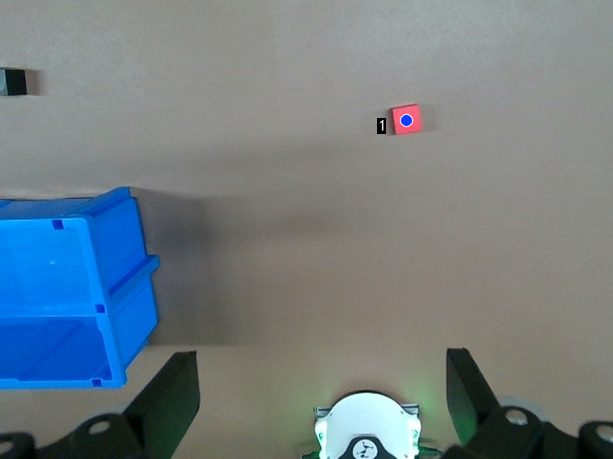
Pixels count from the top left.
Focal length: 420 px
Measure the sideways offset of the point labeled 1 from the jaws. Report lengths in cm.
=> Right 8.9 centimetres.
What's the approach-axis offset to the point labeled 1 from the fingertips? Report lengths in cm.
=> 41.9 centimetres.
